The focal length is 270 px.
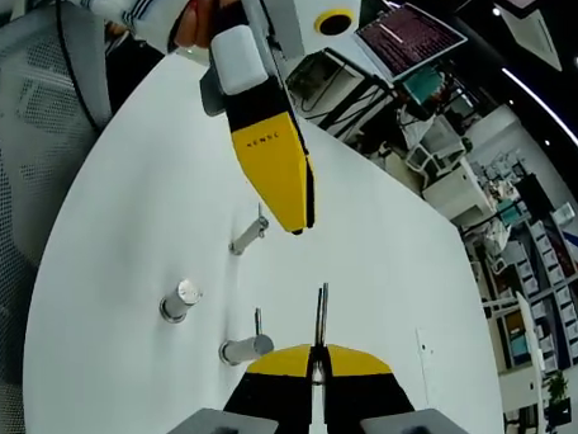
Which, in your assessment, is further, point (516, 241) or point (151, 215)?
point (516, 241)

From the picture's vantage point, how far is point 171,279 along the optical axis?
23.7 cm

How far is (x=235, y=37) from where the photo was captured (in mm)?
102

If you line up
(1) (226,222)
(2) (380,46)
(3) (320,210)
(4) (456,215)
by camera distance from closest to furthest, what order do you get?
(1) (226,222), (3) (320,210), (2) (380,46), (4) (456,215)

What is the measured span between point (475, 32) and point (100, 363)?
2.205 metres

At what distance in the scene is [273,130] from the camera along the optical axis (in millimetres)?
113

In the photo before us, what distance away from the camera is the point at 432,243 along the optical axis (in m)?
0.695

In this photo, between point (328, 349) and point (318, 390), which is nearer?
point (328, 349)

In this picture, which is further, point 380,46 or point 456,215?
point 456,215

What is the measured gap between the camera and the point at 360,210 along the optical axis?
51.9 centimetres

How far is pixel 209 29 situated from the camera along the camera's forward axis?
0.451ft

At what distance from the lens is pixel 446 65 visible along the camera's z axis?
1364mm

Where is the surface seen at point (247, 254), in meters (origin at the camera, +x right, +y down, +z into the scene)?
(-0.048, 0.043, 0.308)

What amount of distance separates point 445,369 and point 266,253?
46.6 centimetres

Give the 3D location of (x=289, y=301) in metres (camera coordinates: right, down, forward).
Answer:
(0.000, 0.100, 0.308)

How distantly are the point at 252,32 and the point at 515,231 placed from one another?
5.226 metres

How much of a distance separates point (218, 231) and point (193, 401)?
7.27 inches

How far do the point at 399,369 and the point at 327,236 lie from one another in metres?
0.251

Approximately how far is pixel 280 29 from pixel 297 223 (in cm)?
12.4

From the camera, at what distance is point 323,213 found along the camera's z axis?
1.432 ft

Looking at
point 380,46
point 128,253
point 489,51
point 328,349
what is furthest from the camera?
point 489,51

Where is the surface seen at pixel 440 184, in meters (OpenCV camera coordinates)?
(1.956, -0.440, 3.078)

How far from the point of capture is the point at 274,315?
0.286 metres
